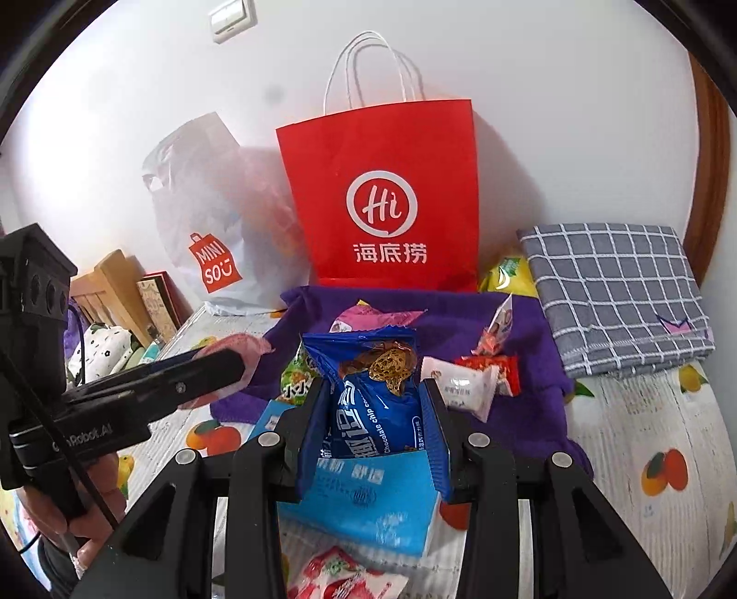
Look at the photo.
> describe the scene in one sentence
A black gripper is closing around a snack packet on a fruit-patterned tablecloth, with other snacks, folded cloths and two shopping bags behind it and a hand-held device at the left.
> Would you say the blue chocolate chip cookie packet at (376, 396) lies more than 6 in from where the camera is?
no
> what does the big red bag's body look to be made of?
Paper or thin card
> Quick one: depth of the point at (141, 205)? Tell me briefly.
20.6 in, roughly.
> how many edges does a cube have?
A cube has 12 edges.
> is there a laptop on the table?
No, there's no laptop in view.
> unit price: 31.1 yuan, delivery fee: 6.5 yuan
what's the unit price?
31.1 yuan
